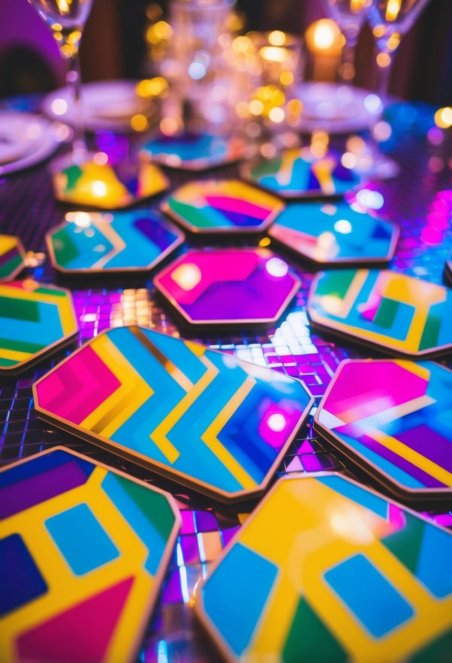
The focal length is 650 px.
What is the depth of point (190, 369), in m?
0.38
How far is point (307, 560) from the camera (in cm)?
30.6
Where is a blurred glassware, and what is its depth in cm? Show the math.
Position in the image: (268, 86)
Edges: (263, 32), (272, 154)
Size in the image = sqrt((272 - 263)^2 + (154 - 32)^2) = 122 px
True size: about 11.8 cm
Distance = focal length * true size / size in the image = 650 * 11.8 / 122 = 62.9 cm
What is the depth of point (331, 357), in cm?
40.7
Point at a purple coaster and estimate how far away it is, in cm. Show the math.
Position in the image: (228, 286)
Edges: (154, 284), (298, 288)
Size in the image = sqrt((298 - 154)^2 + (288 - 284)^2) = 144 px
True size: about 9.8 cm
Distance = focal length * true size / size in the image = 650 * 9.8 / 144 = 44.2 cm
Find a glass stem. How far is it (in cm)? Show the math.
Position in the image: (77, 105)
Edges: (74, 49), (80, 161)
Size in the image = sqrt((80 - 74)^2 + (161 - 49)^2) = 112 px
True size: about 9.9 cm
Distance = focal length * true size / size in the image = 650 * 9.9 / 112 = 57.5 cm
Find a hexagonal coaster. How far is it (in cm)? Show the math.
Position in the image: (176, 410)
Edges: (45, 376), (291, 438)
Size in the image = sqrt((291 - 45)^2 + (438 - 376)^2) = 254 px
True size: about 14.1 cm
Distance = focal length * true size / size in the image = 650 * 14.1 / 254 = 36.1 cm
